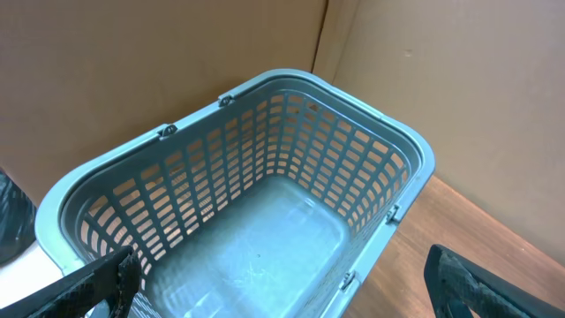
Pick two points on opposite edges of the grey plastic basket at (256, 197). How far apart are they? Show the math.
Physical span ≈ 30.2 cm
Edge pixels: (137, 137), (362, 281)
Apparent span = √((362 − 137)² + (281 − 137)²) = 267 px
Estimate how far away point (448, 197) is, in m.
0.74
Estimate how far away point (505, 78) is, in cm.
58.1
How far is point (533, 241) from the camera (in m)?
0.67
